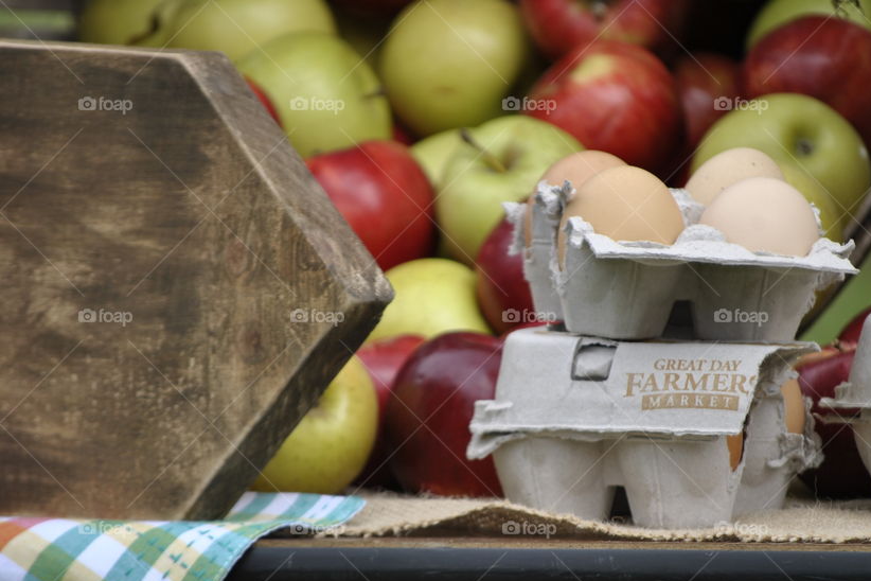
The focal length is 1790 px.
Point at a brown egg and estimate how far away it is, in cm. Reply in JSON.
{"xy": [625, 208], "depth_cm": 62.4}
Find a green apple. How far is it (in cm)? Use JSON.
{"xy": [798, 142], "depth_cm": 87.7}
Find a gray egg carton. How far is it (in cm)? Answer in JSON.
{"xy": [668, 278], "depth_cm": 62.7}
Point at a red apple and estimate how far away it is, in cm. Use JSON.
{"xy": [822, 385], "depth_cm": 75.1}
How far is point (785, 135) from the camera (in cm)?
87.3
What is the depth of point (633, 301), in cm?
62.4
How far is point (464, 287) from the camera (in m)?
0.857
